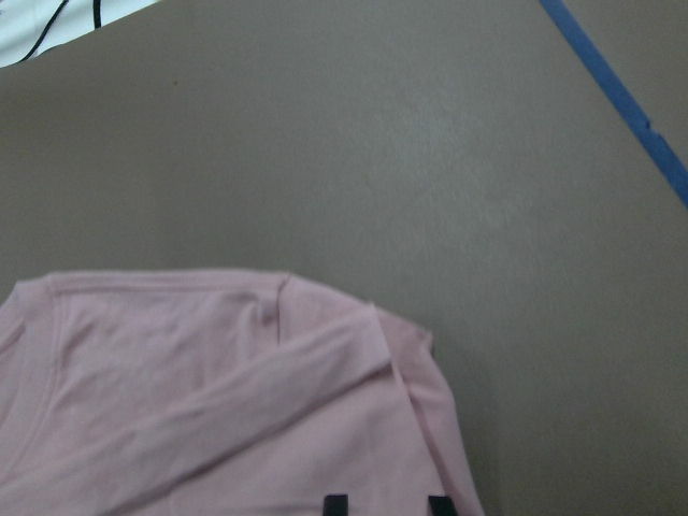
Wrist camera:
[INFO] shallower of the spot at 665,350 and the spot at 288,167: spot at 665,350
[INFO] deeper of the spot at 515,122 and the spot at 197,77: spot at 197,77
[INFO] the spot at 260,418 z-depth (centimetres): 22.0
